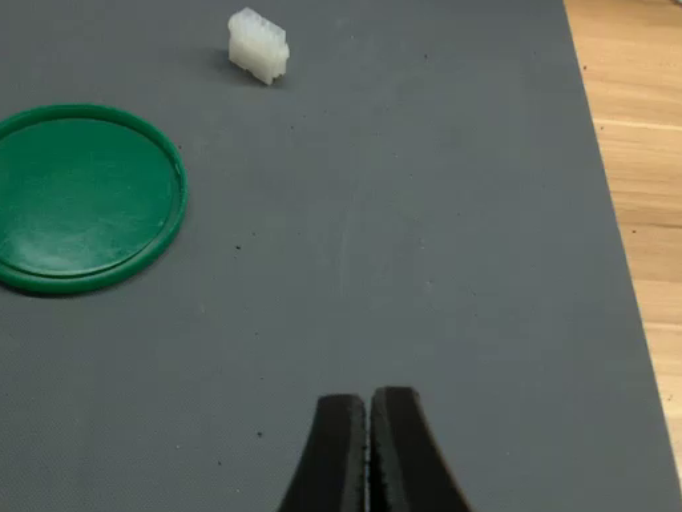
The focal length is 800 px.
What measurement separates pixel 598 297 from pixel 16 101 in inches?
9.81

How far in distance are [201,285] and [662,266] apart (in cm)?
18.3

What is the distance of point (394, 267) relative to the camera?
0.31 meters

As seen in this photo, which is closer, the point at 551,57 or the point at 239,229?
the point at 239,229

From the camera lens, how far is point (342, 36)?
1.265 feet

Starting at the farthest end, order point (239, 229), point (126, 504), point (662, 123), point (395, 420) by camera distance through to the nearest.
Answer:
point (662, 123) > point (239, 229) > point (126, 504) > point (395, 420)

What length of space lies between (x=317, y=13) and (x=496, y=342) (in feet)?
0.62

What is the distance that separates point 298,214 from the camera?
12.63 inches

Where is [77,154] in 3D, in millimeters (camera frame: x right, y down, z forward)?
(-104, -40, 319)

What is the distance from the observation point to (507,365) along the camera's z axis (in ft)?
0.96

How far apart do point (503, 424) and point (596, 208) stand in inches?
4.43

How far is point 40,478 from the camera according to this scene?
0.25m

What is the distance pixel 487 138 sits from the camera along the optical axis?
0.36m

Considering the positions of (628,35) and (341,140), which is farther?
(628,35)

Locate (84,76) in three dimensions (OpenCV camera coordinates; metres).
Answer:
(-0.112, -0.078, 0.350)

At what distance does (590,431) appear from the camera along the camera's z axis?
0.927ft

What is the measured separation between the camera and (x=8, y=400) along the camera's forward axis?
0.863 feet

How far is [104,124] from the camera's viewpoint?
0.33 metres

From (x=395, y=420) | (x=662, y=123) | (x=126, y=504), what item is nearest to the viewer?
(x=395, y=420)

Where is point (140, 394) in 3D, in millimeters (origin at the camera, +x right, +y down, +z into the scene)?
(-67, 46, 270)

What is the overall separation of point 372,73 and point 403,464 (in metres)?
0.30

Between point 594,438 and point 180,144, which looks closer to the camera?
point 594,438
